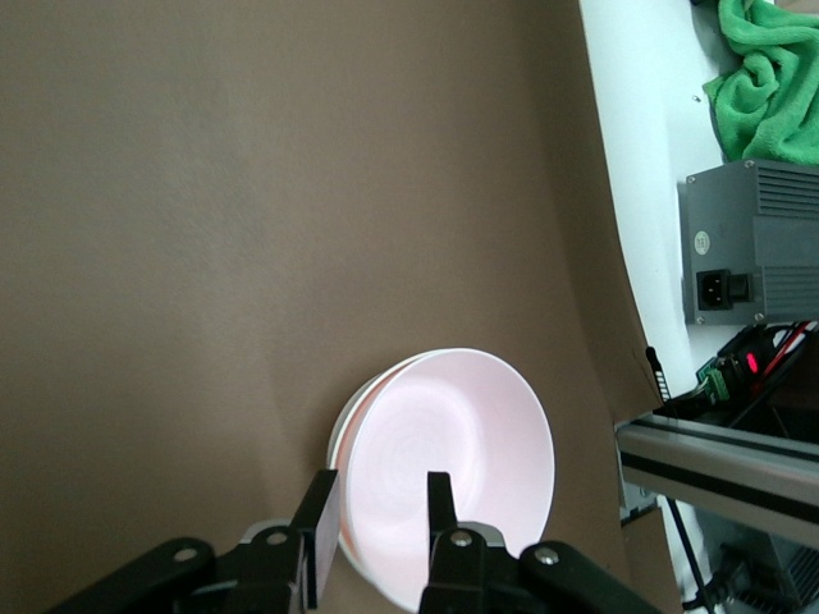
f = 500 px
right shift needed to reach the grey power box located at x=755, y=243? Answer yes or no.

yes

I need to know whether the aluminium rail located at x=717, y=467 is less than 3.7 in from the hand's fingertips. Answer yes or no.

no

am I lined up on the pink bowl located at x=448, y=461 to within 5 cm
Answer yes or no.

yes

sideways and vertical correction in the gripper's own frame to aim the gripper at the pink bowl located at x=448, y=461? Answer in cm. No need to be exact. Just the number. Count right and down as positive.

(3, 3)

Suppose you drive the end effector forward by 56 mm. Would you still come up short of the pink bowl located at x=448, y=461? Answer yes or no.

yes

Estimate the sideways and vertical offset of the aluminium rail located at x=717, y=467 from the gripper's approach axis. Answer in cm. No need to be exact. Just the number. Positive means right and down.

(18, 3)

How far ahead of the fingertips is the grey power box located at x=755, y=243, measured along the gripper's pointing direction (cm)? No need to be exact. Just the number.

19

